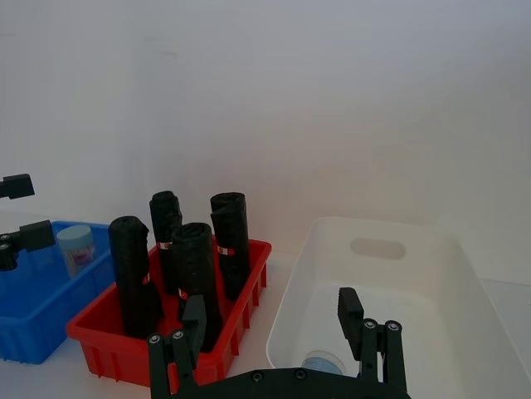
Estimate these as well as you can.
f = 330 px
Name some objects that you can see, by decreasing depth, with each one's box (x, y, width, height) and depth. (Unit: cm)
- clear jar: [56, 224, 39, 54], 50.9 cm
- blue plastic bin: [0, 222, 114, 142], 50.0 cm
- black plastic bag roll: [149, 191, 34, 104], 44.5 cm
- black plastic bag roll: [211, 193, 40, 108], 42.3 cm
- black plastic bag roll: [108, 216, 55, 123], 39.4 cm
- white plastic bin: [267, 218, 264, 181], 37.2 cm
- red plastic bin: [66, 240, 205, 151], 34.3 cm
- black plastic bag roll: [172, 223, 50, 129], 34.0 cm

